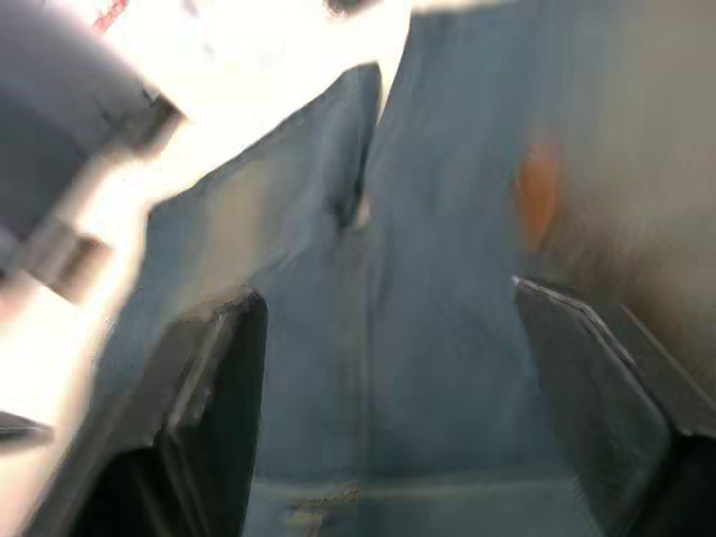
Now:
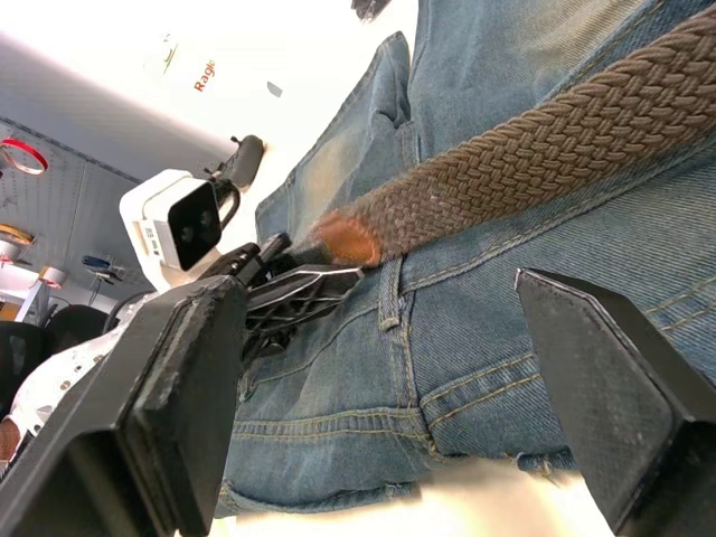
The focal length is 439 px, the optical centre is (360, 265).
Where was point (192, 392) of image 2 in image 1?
on the gripper
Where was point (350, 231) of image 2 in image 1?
moved
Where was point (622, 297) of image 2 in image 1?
on the gripper
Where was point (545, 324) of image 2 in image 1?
on the gripper
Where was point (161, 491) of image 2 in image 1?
on the gripper
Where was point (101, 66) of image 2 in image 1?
out of view
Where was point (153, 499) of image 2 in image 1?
on the gripper
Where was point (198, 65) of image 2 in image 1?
out of view
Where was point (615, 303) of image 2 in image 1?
on the gripper
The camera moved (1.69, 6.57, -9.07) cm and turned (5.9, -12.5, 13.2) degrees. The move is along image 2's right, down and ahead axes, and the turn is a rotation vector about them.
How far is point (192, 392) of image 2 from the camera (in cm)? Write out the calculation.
Same point in image 1: it moves with the camera, so can't triangulate
Depth by eye: about 6.7 cm
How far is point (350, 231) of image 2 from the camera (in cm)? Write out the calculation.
Same point in image 1: it moved, so can't triangulate
Depth by eye: about 21.8 cm
